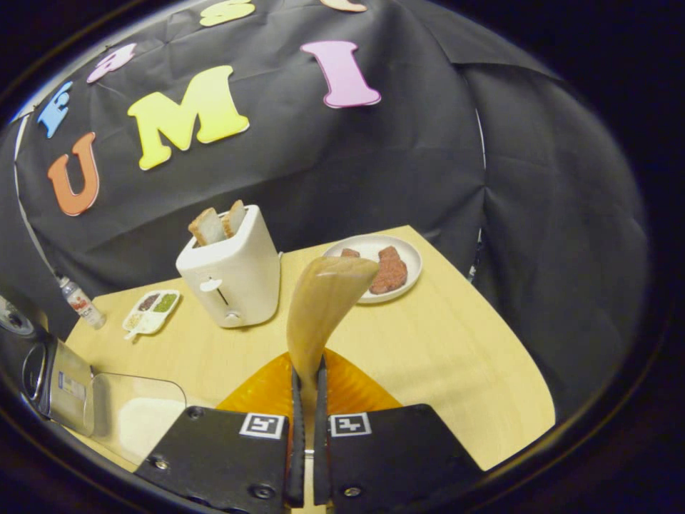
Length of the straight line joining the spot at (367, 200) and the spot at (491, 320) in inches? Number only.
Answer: 19.8
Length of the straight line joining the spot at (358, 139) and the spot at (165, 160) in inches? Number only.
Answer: 22.3
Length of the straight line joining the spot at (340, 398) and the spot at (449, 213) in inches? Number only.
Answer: 31.7
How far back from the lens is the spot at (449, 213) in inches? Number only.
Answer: 29.4
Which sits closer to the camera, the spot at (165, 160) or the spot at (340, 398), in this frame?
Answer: spot at (340, 398)
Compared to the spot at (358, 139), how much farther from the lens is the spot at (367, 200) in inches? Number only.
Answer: 3.7
